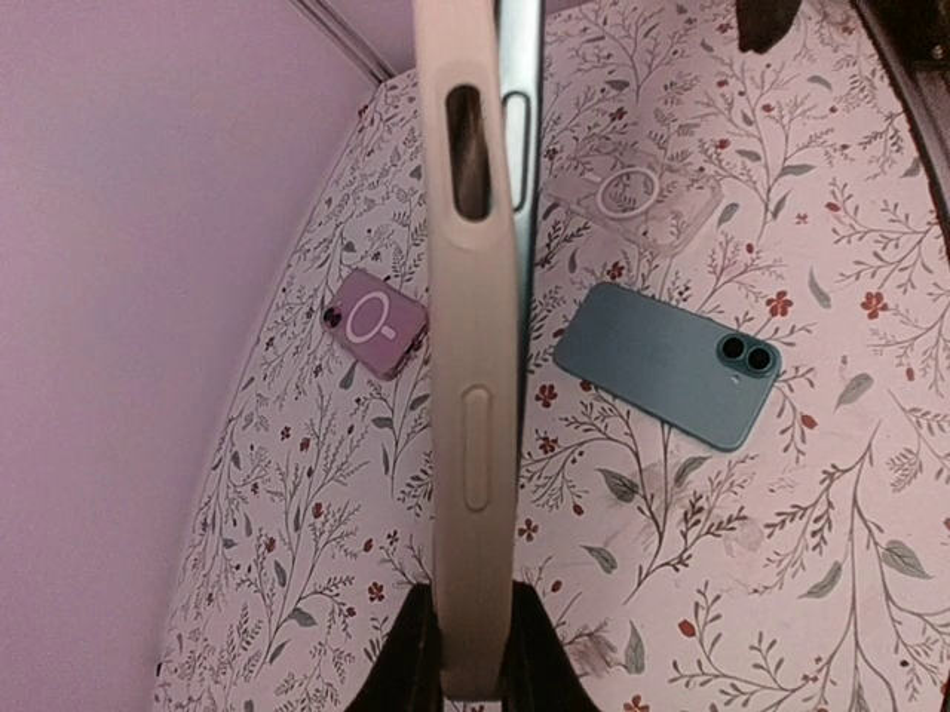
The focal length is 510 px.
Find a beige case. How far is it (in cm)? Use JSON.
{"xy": [472, 260], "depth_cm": 6.6}
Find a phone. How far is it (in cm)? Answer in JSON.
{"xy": [688, 370], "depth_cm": 29.1}
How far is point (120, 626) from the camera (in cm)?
45.6
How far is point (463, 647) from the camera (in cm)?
7.0
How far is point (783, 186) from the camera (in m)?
0.304
